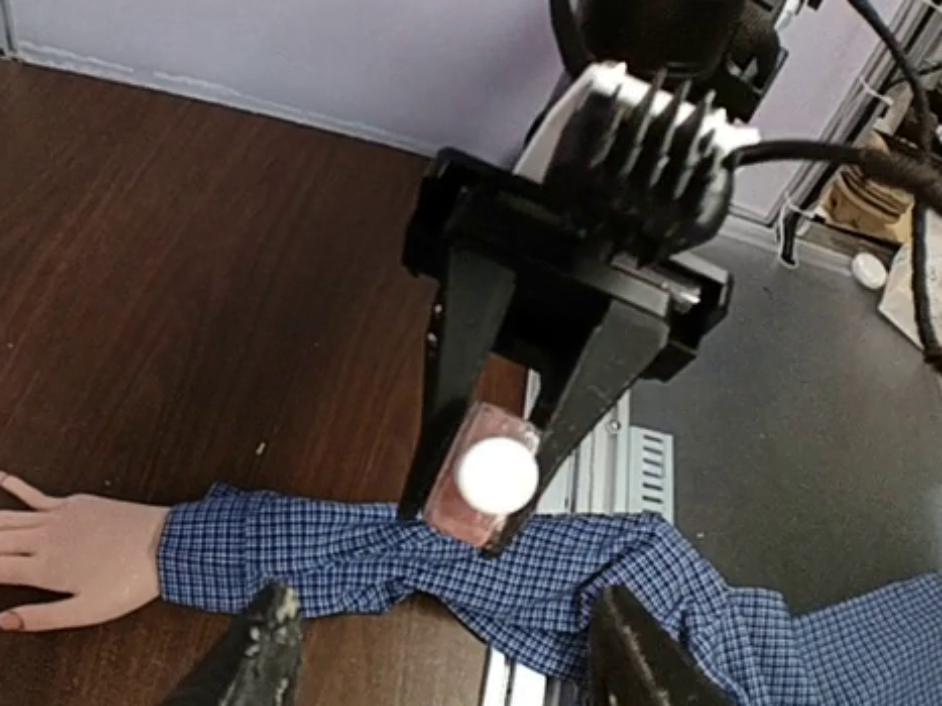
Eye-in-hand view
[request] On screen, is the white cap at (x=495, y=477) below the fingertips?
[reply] no
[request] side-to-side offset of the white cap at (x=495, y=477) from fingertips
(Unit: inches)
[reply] 0.4 inches right
